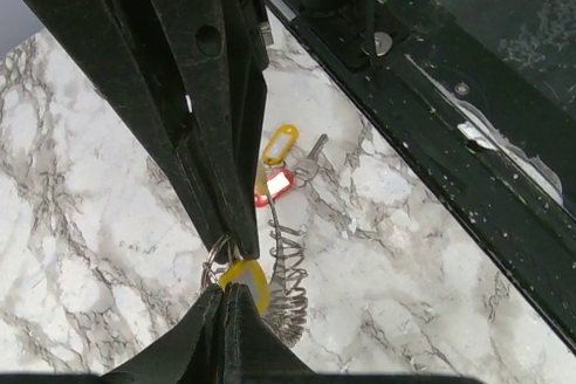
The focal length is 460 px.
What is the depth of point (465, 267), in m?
0.371
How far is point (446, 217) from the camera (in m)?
0.389
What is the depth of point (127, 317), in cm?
43.7
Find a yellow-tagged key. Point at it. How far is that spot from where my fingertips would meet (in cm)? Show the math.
Where the fingertips would meet: pixel (225, 295), depth ≈ 14.9 cm
Yellow-tagged key: pixel (279, 146), depth ≈ 45.5 cm
Ahead = object depth - fingertip depth = 45.5 - 14.9 = 30.6 cm
Right of the fingertips ≈ 3.8 cm
Down from the fingertips ≈ -10.9 cm
Total distance = √(ahead² + right² + down²) = √(30.6² + 3.8² + (-10.9)²) = 32.7 cm
